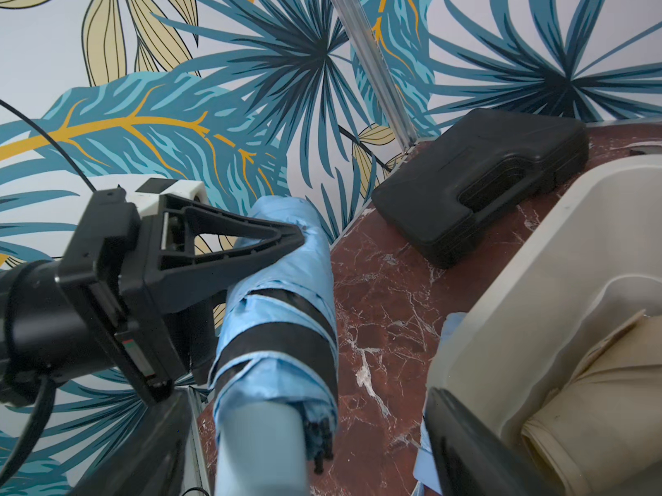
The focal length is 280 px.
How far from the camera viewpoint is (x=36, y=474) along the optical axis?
441 millimetres

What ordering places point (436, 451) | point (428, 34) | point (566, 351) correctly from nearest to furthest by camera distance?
1. point (436, 451)
2. point (566, 351)
3. point (428, 34)

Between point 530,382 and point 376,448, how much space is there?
16.8 cm

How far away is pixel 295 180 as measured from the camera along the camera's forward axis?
58.8cm

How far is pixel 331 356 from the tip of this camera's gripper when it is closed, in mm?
36

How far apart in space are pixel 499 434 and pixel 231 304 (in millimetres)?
234

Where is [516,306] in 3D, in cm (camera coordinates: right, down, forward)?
(12.8, 3.8, 20.5)

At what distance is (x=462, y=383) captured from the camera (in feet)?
0.628

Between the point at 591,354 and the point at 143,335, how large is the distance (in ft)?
0.977

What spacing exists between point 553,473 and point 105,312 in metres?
0.283

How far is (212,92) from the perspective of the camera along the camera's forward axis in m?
0.459

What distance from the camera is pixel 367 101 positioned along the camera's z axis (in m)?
0.650

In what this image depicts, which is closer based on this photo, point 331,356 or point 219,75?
point 331,356

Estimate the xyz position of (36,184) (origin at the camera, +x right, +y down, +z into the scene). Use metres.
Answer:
(-0.417, -0.083, 0.359)

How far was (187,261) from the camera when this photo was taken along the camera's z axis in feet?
0.434

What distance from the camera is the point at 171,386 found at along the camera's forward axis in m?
0.153

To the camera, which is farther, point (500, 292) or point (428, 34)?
point (428, 34)

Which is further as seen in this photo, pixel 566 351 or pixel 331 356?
pixel 566 351

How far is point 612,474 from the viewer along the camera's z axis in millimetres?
195

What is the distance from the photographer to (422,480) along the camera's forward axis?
0.255m

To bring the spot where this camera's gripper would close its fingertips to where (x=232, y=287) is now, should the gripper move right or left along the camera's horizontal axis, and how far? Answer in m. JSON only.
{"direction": "left", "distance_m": 0.047}

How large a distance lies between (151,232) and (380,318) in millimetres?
340

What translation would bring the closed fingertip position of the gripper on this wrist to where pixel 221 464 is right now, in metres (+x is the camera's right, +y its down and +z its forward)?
(-0.033, 0.025, 0.005)

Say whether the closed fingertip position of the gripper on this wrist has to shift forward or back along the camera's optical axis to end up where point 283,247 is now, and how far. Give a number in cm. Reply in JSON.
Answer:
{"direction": "forward", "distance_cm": 5.9}

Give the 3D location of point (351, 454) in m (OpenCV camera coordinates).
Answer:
(0.022, 0.218, 0.322)

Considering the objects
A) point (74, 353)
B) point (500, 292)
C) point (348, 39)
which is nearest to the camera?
point (74, 353)

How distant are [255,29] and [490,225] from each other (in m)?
0.484
